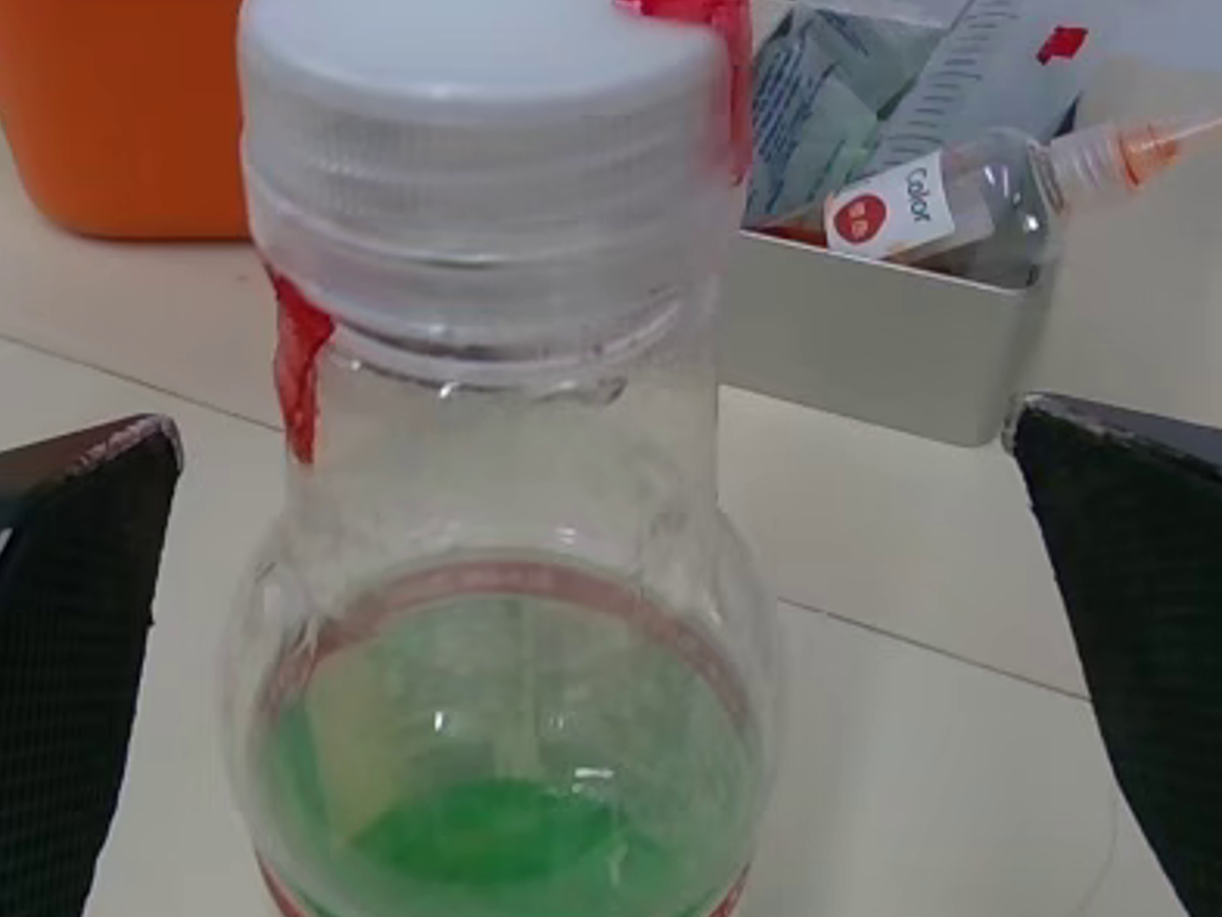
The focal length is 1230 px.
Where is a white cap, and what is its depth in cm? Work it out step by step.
Location: (483, 147)
Opposite edges: (245, 147), (722, 110)
Size in the image = √((722 − 245)² + (147 − 110)²) = 478 px
Real size ≈ 3.1 cm
Distance from the camera = focal length × real size / size in the image = 1230 × 3.1 / 478 = 8.0 cm
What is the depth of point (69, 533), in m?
0.076
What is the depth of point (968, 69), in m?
0.387
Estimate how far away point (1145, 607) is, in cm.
8.2
